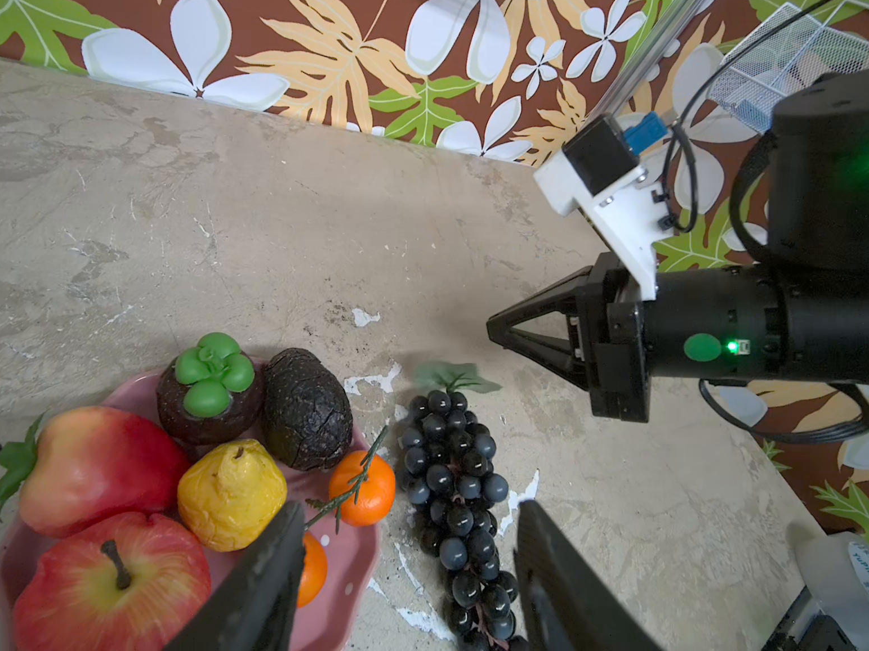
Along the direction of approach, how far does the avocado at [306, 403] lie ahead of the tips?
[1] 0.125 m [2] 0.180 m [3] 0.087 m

1

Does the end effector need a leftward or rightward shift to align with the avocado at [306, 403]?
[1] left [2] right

1

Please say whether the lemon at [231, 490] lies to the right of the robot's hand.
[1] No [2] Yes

1

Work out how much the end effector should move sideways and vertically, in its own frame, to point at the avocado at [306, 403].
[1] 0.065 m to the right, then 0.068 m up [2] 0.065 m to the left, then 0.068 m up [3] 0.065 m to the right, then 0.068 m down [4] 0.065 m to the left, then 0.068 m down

4

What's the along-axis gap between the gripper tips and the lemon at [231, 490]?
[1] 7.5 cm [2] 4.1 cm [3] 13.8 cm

1

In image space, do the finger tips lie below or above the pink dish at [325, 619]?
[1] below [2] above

2

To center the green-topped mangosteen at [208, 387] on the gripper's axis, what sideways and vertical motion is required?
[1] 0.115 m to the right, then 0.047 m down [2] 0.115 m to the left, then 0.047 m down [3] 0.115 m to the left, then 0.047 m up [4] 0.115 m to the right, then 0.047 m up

2

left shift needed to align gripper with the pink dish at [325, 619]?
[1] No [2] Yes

2

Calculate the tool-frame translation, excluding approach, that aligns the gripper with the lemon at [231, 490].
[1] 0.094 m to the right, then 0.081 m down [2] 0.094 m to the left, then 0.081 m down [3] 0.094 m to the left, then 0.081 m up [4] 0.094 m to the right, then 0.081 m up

2

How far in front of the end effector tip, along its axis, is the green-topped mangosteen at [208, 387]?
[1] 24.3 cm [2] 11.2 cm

2

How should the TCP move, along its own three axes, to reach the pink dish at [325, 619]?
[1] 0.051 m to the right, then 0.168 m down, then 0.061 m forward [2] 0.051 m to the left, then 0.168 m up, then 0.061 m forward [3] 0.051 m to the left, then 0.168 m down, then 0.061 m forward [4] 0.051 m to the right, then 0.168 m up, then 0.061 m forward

3

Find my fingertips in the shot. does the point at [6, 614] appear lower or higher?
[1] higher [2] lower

2

